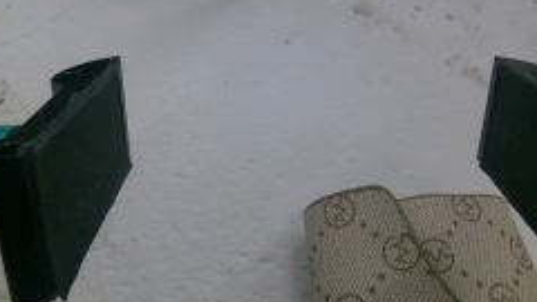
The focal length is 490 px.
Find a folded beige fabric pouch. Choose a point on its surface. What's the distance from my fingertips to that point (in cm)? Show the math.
Where the fingertips would meet: pixel (303, 113), depth ≈ 11.4 cm
Folded beige fabric pouch: pixel (426, 271), depth ≈ 10.9 cm
Forward = object depth - fingertip depth = 10.9 - 11.4 = -0.5 cm
Right of the fingertips ≈ 2.7 cm
Down from the fingertips ≈ 3.5 cm
Distance = √(forward² + right² + down²) = √((-0.5)² + 2.7² + 3.5²) = 4.4 cm
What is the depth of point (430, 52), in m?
0.199
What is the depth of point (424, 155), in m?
0.167
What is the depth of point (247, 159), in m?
0.160
